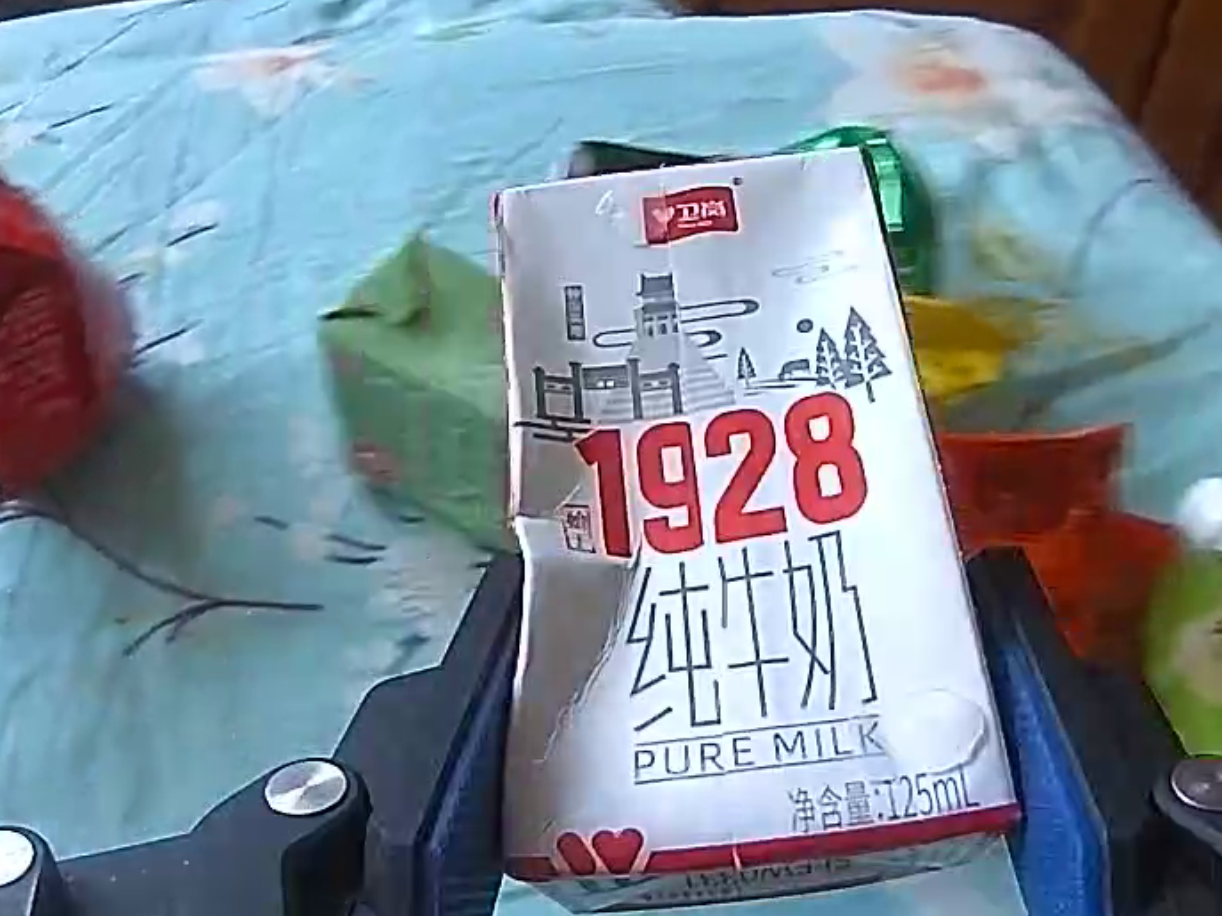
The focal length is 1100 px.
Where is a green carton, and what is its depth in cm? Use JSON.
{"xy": [411, 344], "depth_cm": 19.4}
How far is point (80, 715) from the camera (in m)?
0.17
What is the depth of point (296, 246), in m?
0.28
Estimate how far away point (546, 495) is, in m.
0.11
